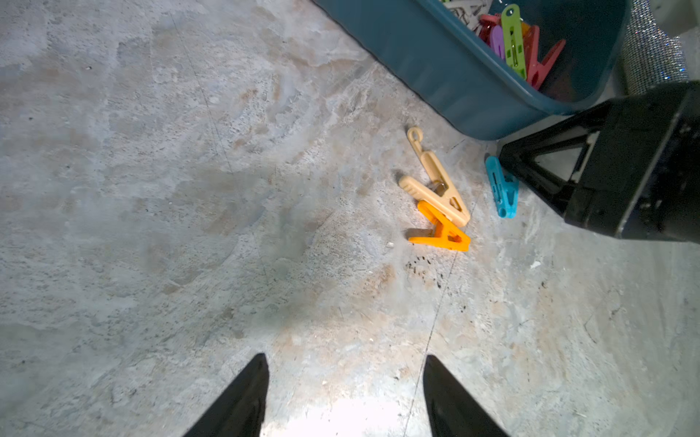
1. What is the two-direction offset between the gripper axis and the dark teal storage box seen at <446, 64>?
Right by 6.4 centimeters, up by 10.1 centimeters
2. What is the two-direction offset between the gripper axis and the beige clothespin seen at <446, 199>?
Right by 7.3 centimeters, up by 2.2 centimeters
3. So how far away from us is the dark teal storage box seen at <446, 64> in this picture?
Approx. 15.5 centimeters
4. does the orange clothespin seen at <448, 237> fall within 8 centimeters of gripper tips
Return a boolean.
False
